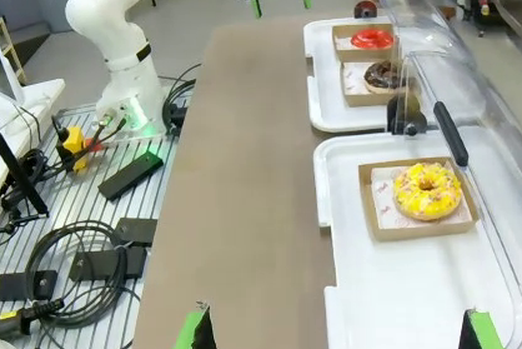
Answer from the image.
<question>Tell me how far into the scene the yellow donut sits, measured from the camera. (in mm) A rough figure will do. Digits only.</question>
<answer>599</answer>
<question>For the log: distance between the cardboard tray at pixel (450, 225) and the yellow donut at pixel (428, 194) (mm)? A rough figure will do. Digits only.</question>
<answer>53</answer>
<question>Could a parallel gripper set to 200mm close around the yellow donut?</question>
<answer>yes</answer>
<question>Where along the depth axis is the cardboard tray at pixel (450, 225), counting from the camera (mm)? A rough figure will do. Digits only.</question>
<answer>575</answer>
